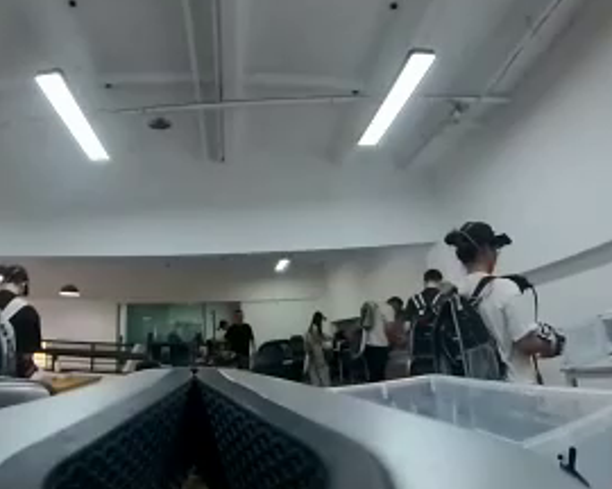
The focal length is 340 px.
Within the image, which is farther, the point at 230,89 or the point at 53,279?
the point at 53,279

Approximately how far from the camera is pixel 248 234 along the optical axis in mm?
3947

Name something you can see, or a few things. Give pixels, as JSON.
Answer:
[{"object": "basket", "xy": [493, 406]}]

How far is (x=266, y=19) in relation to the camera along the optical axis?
7.502 ft

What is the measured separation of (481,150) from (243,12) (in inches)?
111.48

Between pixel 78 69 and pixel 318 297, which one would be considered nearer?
pixel 78 69

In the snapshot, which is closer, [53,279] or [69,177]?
[69,177]

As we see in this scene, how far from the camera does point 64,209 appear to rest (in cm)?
346.3

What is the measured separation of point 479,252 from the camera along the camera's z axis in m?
1.627

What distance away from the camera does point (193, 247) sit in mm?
3769

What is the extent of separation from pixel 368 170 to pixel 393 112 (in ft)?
5.952

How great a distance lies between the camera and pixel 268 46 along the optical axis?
2.570 meters

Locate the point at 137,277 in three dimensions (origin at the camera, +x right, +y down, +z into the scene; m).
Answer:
(-2.684, 0.601, 5.099)

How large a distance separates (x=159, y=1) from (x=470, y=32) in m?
2.508

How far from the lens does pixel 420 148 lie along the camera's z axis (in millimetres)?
4050

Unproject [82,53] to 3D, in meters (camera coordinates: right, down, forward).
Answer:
(-1.838, -1.648, 2.203)

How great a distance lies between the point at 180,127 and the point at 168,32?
1.338 m

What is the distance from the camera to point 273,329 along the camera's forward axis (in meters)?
5.474
